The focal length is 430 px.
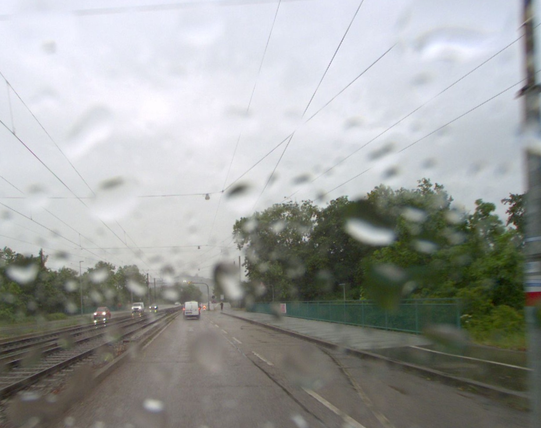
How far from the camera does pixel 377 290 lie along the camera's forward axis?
21821mm

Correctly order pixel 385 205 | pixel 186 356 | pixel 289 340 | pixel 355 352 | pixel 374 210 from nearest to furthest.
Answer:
pixel 186 356
pixel 355 352
pixel 289 340
pixel 385 205
pixel 374 210

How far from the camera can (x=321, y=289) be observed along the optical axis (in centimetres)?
6362

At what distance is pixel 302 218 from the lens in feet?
223

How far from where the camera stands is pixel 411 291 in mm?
21216

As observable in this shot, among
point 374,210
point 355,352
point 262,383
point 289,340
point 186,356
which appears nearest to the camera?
point 262,383

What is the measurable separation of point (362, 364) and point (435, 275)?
40.2ft

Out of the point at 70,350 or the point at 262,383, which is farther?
the point at 70,350

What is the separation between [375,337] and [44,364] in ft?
36.9

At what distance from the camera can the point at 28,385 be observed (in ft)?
23.2

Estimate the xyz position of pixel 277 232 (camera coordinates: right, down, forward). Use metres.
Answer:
(0.76, 2.89, 66.56)

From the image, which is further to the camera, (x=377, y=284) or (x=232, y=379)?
(x=377, y=284)

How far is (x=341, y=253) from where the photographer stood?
216ft

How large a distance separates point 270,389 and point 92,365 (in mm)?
5256

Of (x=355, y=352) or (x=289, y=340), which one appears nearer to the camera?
(x=355, y=352)

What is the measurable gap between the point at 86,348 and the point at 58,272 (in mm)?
57203

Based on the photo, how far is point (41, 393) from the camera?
642 centimetres

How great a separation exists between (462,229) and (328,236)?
4579 centimetres

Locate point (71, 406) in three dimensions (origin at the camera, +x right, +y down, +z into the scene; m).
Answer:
(-2.91, 2.75, 5.51)

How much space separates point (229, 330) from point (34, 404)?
18.4 meters

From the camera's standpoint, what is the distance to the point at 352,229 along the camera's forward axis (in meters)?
67.8

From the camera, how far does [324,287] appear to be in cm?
6391

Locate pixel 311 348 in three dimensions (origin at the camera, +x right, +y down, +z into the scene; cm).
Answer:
(137, 439, 1414)
